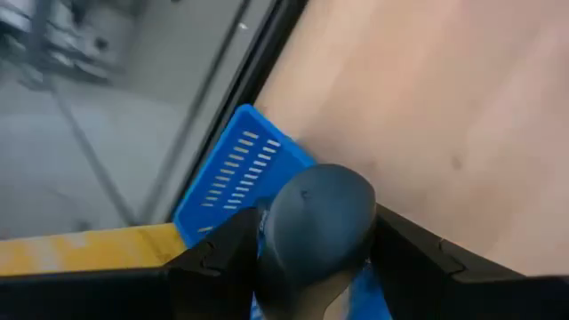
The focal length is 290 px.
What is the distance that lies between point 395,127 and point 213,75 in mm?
1490

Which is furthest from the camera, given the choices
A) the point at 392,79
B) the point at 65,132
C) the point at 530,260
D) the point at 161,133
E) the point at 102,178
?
the point at 65,132

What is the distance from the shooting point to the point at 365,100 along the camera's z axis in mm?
212

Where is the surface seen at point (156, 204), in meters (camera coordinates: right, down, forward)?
(-0.782, 0.251, 1.717)

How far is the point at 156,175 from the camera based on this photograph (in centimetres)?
175.7

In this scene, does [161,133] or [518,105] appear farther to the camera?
[161,133]

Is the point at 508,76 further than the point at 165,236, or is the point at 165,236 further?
the point at 165,236

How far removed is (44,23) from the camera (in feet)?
6.384

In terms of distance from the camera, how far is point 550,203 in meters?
0.150

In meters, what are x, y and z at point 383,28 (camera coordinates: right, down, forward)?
(0.071, -0.099, 0.209)

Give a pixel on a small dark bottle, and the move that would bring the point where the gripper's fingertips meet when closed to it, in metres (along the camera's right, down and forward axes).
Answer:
[318,209], offset (-0.001, -0.006, -0.031)

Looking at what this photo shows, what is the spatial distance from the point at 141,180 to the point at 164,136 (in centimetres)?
35.2

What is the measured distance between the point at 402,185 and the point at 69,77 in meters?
2.945

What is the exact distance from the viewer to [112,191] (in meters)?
2.065

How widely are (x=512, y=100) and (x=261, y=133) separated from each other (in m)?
0.159

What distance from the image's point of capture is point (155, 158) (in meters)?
1.789

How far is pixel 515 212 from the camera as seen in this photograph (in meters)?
0.158

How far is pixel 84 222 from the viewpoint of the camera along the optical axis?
7.498ft
